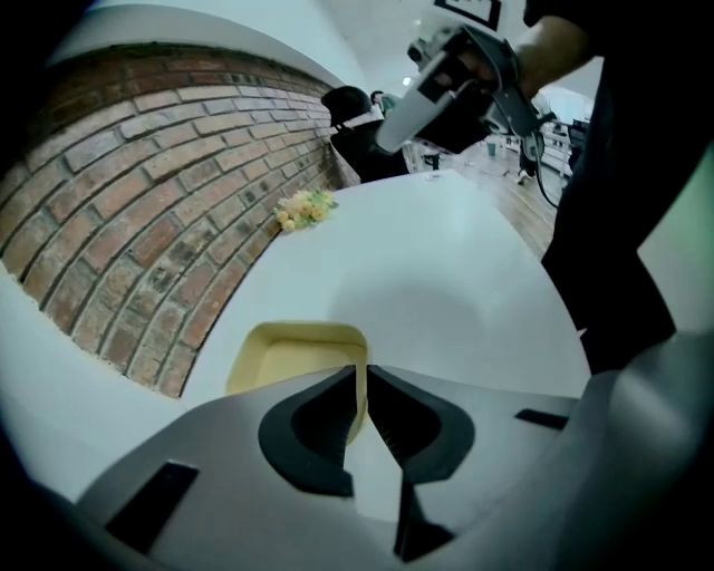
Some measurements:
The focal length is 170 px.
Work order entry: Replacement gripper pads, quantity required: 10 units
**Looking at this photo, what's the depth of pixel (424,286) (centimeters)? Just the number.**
22.6

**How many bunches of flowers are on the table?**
There is one bunch of flowers.

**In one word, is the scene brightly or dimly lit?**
Brightly

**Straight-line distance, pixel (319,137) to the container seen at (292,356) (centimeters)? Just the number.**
113.5

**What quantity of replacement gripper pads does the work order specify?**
10 units

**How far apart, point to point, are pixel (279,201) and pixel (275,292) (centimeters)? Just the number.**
32.8

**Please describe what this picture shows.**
A gripper is positioned over a white table holding a pale yellow container and a bunch of yellow flowers, beside a brick wall, while a person in dark clothing holds another device.

